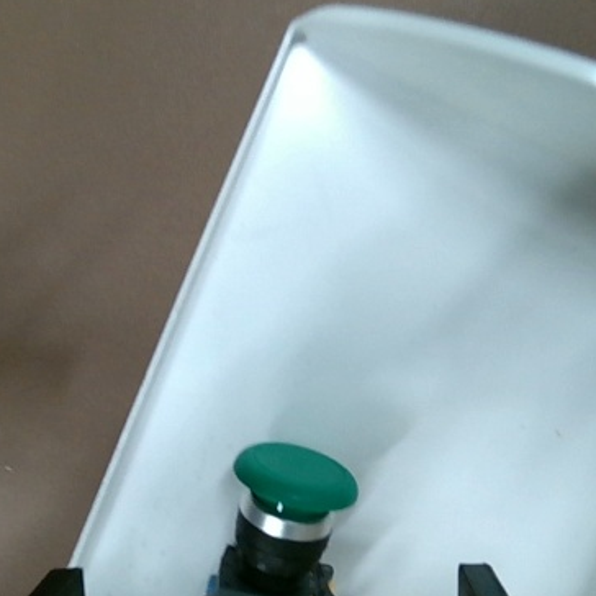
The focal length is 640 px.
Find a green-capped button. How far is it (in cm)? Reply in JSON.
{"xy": [297, 483], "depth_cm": 19.9}
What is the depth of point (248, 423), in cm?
22.2
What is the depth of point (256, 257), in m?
0.21
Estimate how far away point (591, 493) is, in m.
0.23
